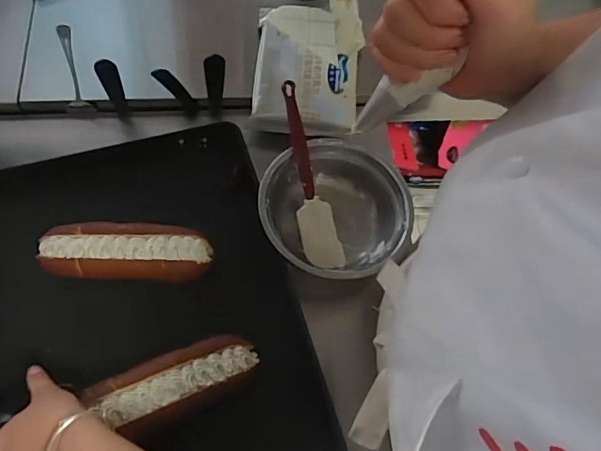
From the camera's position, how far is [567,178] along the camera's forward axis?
24.0 centimetres

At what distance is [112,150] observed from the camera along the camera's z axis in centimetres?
65.0

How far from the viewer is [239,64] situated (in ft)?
2.762

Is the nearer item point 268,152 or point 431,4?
point 431,4

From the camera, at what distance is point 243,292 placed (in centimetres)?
59.9

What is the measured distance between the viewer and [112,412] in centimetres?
48.7

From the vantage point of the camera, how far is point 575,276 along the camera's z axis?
21.7cm

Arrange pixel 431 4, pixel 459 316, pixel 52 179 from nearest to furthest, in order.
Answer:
pixel 459 316 → pixel 431 4 → pixel 52 179

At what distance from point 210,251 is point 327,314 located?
0.162 meters

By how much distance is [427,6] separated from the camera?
0.290m

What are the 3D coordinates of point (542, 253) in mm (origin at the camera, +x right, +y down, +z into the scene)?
(108, 13, 233)

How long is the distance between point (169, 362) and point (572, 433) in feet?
1.384

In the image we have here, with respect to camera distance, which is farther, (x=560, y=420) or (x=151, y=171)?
(x=151, y=171)

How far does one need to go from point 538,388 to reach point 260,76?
0.591 meters

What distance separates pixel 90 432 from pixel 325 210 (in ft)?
1.298

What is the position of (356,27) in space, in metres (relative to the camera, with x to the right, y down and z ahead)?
(0.081, -0.307, 0.748)

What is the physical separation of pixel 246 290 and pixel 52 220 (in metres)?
0.297

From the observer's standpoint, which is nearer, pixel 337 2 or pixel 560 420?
pixel 560 420

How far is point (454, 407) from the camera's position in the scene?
234mm

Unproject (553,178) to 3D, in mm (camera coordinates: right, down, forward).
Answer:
(120, -23, 247)

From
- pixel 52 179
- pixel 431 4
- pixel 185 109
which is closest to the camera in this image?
pixel 431 4

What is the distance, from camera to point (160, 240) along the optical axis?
57.2 cm

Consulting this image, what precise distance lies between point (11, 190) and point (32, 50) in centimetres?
29.6
